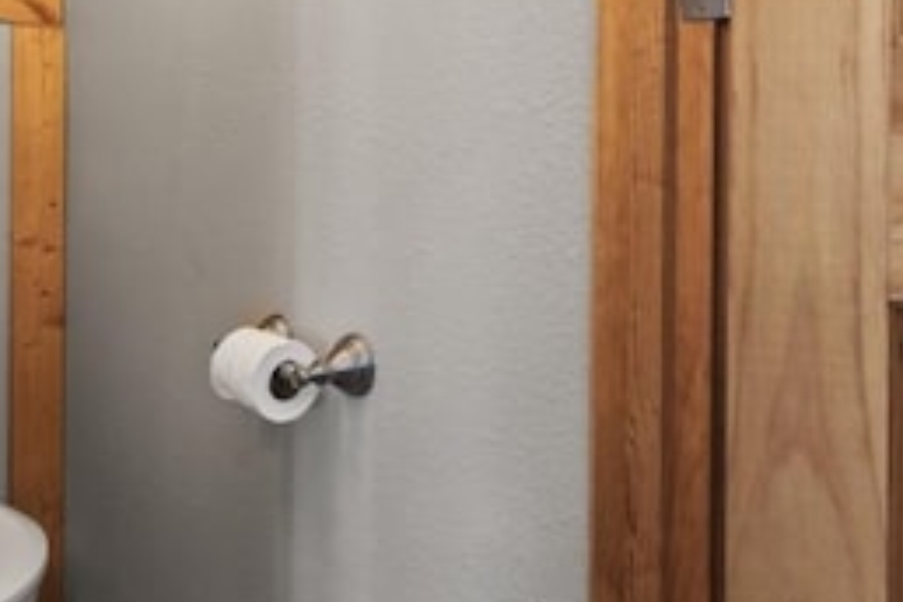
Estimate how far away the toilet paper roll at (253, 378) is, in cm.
111.3
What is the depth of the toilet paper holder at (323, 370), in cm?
110.7
